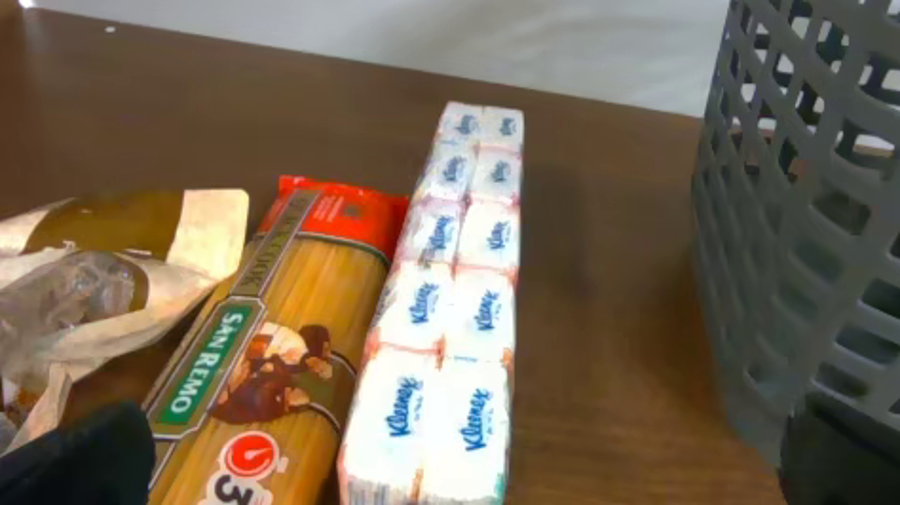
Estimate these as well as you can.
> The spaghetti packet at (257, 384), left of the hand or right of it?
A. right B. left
B.
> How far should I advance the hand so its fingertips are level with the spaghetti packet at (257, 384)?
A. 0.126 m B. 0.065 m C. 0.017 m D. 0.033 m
A.
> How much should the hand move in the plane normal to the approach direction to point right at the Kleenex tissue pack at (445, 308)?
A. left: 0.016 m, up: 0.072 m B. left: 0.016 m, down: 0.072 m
B.
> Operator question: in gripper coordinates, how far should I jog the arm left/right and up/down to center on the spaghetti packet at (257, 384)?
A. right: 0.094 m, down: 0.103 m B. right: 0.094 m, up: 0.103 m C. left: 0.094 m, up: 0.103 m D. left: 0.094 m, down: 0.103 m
D.
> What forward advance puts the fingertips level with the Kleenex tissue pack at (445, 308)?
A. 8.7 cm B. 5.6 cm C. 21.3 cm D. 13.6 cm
D.
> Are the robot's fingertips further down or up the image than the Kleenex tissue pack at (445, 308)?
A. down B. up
A.
